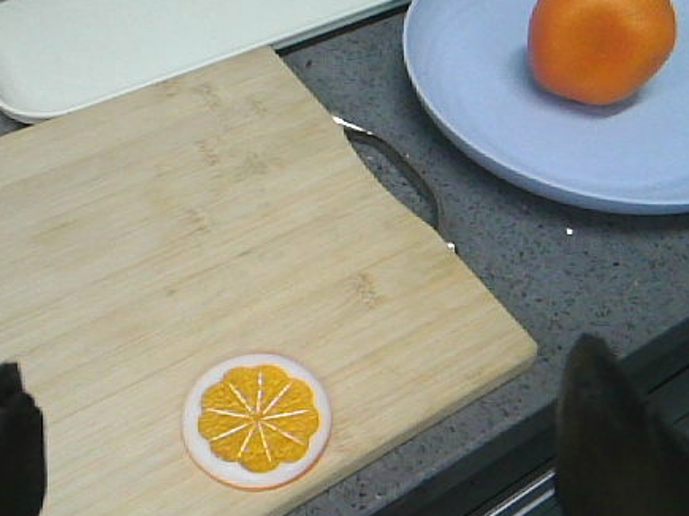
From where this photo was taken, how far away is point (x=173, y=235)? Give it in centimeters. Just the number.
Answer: 36.2
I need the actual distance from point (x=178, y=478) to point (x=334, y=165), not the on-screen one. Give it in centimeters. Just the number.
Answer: 17.6
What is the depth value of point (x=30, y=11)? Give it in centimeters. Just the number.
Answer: 47.9
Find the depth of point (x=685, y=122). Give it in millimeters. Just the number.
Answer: 443
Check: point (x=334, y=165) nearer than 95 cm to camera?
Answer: Yes.
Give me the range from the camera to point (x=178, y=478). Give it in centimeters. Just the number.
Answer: 29.3
